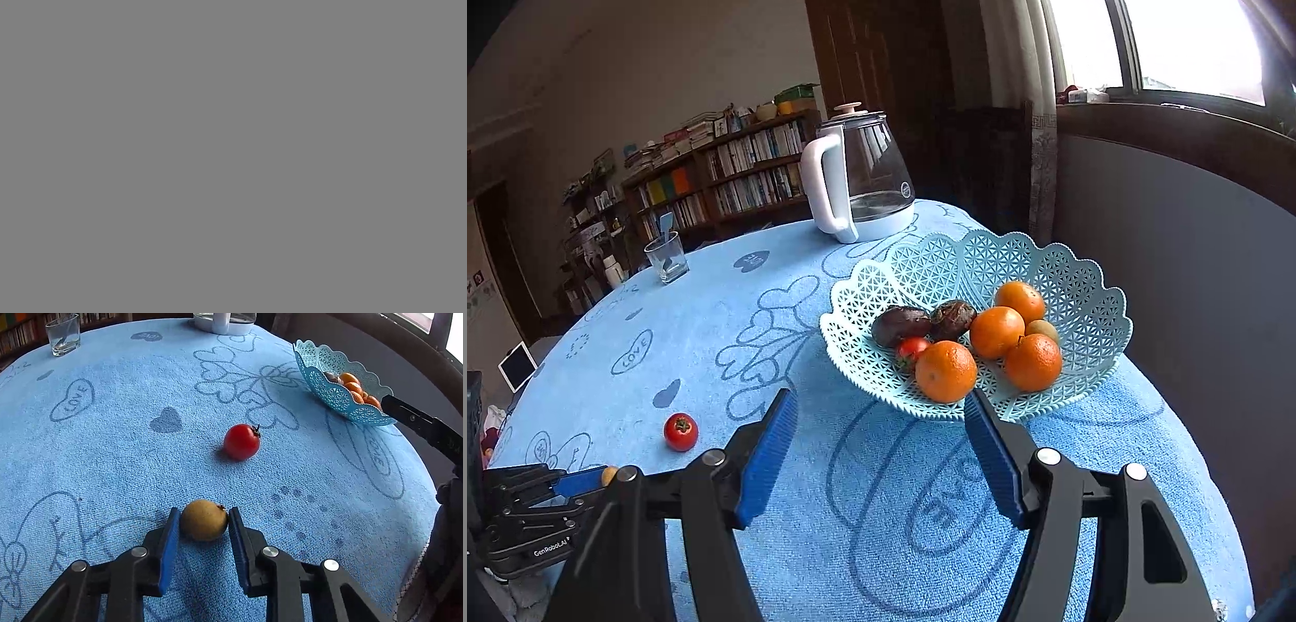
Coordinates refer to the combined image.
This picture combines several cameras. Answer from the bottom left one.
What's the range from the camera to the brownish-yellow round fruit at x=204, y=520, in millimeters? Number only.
111
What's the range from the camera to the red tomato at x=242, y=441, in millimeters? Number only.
154
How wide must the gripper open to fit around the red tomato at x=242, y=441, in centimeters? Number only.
3
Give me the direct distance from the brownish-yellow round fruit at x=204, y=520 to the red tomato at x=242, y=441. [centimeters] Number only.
7
